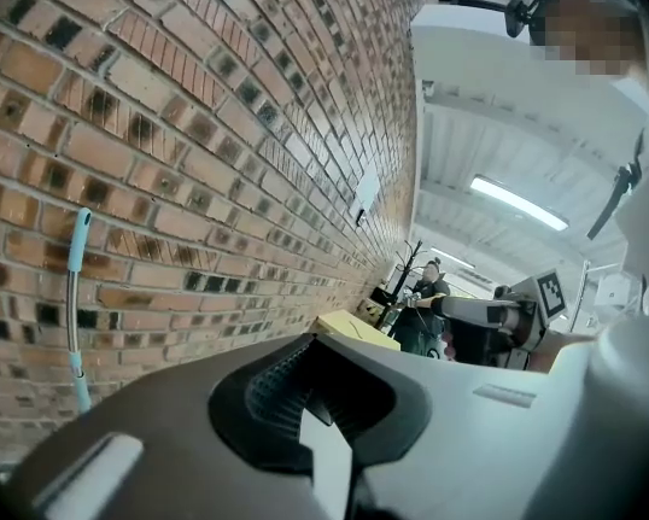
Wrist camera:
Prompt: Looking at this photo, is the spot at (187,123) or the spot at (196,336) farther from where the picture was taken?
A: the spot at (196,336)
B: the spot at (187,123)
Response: A

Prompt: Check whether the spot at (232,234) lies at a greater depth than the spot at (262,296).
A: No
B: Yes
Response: A

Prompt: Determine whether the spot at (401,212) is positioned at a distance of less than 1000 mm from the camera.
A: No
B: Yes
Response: A

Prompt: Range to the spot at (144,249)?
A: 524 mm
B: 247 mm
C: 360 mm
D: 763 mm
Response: B

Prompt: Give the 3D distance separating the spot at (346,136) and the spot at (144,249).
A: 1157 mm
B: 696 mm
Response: B

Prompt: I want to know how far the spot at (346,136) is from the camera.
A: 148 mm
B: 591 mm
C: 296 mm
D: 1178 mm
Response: B

